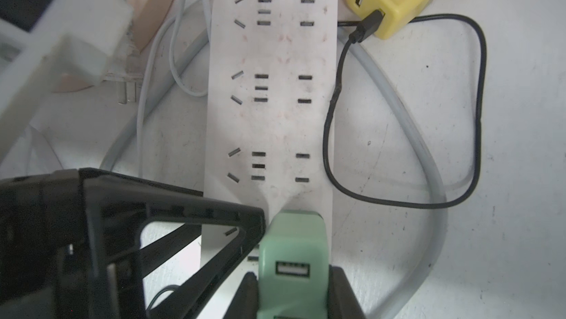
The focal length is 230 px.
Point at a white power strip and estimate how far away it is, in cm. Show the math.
Pixel: (274, 9)
Opposite edges: (208, 100), (328, 103)
Size in pixels = sqrt((328 - 208)**2 + (103 - 100)**2) = 120 px
True size ~ 6.9 cm
Depth = focal length * true size / size in pixels = 230 * 6.9 / 120 = 13.2 cm
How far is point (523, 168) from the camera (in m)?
0.140
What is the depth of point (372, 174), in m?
0.152
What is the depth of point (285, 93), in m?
0.129
